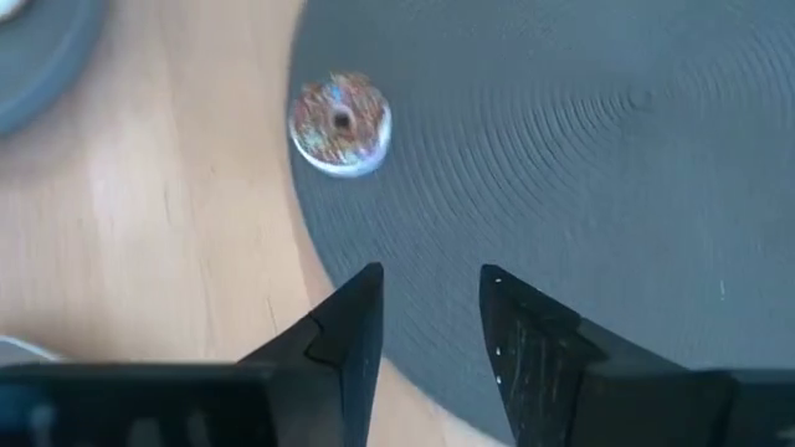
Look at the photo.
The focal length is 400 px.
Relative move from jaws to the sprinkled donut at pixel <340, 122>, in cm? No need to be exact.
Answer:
Left 4 cm; up 3 cm; forward 10 cm.
